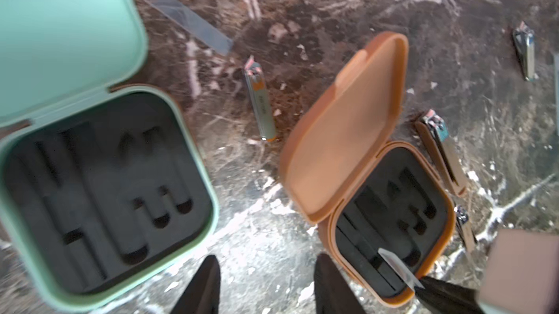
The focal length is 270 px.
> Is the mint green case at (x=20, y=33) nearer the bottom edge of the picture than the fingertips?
No.
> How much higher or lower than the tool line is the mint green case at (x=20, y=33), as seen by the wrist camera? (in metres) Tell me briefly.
Roughly 0.064m up.
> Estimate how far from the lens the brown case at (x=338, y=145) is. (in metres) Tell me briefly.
Approximately 0.186m.
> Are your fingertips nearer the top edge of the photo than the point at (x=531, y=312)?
Yes.
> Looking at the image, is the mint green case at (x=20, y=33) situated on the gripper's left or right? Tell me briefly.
The mint green case at (x=20, y=33)? left.
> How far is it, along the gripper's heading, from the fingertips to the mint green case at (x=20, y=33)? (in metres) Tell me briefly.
Estimated 0.070m.
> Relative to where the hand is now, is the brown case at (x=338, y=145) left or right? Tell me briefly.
right
